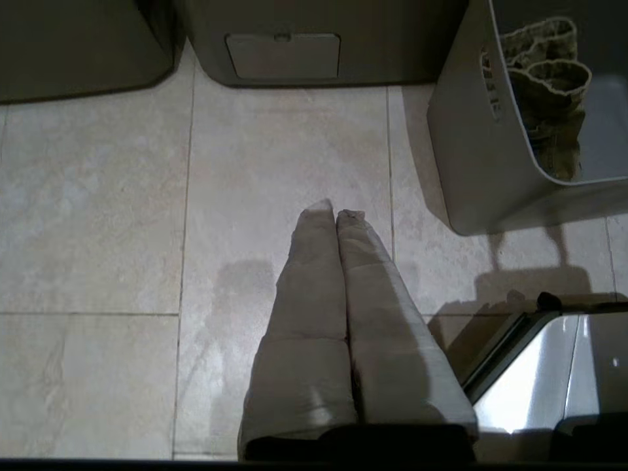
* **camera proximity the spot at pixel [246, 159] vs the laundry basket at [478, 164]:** laundry basket at [478, 164]
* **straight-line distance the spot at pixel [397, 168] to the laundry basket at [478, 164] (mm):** 189
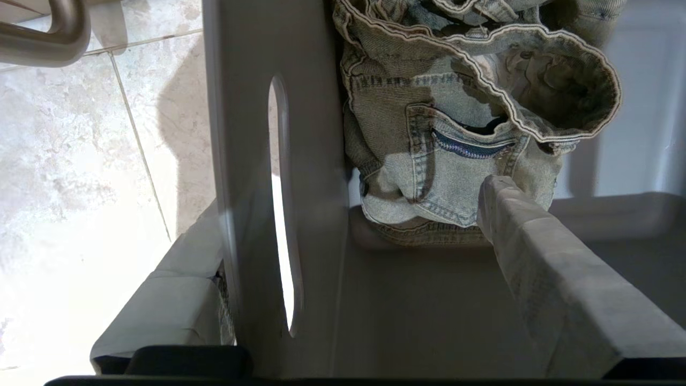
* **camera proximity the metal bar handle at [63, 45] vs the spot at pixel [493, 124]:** spot at pixel [493, 124]
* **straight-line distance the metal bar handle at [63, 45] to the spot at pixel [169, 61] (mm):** 100
